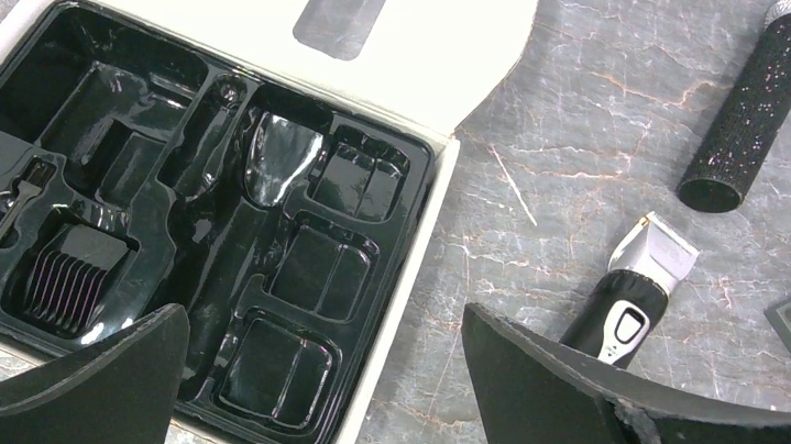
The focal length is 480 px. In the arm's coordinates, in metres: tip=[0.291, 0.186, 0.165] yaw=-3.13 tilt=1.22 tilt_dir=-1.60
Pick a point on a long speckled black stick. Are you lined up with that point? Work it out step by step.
Long speckled black stick: pixel (731, 155)
Where the gripper would land if lowered straight down: (306, 355)
Offset right in the picture: about 0.301 m
Offset up in the picture: about 0.146 m
Picture right, in the arm's axes = (cos(yaw), sin(yaw)) = (cos(-3.13), sin(-3.13)) = (-1.000, -0.012)
Picture up, in the arm's axes = (-sin(yaw), cos(yaw)) = (0.012, -1.000)
Move = offset right * picture right + offset up * picture up = 0.301 * (-1.000, -0.012) + 0.146 * (0.012, -1.000) = (-0.299, -0.150) m
New position = tip + move = (0.291, 0.186) + (-0.299, -0.150) = (-0.008, 0.036) m
Distance to move = sqrt((-0.299)^2 + (-0.150)^2) = 0.335 m
Lined up (within 0.02 m)? 0.335 >= 0.02, so no
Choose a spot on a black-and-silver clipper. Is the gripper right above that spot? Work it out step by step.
Black-and-silver clipper: pixel (652, 259)
Where the gripper would land if lowered straight down: (306, 355)
Offset right in the picture: about 0.220 m
Offset up in the picture: about 0.063 m
Picture right, in the arm's axes = (cos(yaw), sin(yaw)) = (cos(-3.13), sin(-3.13)) = (-1.000, -0.012)
Picture up, in the arm's axes = (-sin(yaw), cos(yaw)) = (0.012, -1.000)
Move = offset right * picture right + offset up * picture up = 0.220 * (-1.000, -0.012) + 0.063 * (0.012, -1.000) = (-0.219, -0.066) m
New position = tip + move = (0.291, 0.186) + (-0.219, -0.066) = (0.072, 0.120) m
Distance to move = sqrt((-0.219)^2 + (-0.066)^2) = 0.229 m
Lined up (within 0.02 m)? 0.229 >= 0.02, so no
